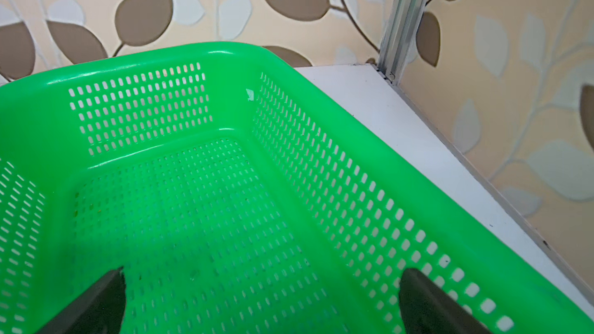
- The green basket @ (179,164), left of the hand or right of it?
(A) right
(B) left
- (B) left
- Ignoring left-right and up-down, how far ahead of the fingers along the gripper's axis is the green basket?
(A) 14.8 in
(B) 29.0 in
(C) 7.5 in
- (C) 7.5 in
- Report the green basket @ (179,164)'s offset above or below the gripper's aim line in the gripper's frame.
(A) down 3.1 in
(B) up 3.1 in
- (A) down 3.1 in
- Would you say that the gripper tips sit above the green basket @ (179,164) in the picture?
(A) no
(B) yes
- (A) no
